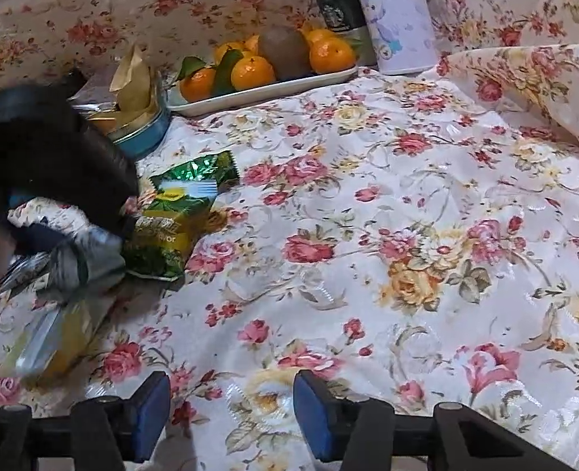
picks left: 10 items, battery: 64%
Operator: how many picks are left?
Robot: There are 10 items left to pick.
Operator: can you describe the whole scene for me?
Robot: A white cloth with a red and pink flower print covers most of the view. A light dish of orange fruit with green leaves sits at the back, next to the base of a pale container, and a blue bowl is at the upper left. Shiny green and gold packets lie on the left, near a blurry dark shape, and two dark gripper fingers poke in at the bottom.
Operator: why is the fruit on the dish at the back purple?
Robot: It isn't purple, the fruit there is mostly orange.
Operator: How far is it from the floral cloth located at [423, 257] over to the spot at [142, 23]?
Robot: That's roughly 16.5 inches.
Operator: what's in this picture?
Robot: A floral-covered surface with a plate of fruit at the back, some shiny packets on the left and dark gripper parts at the edges.
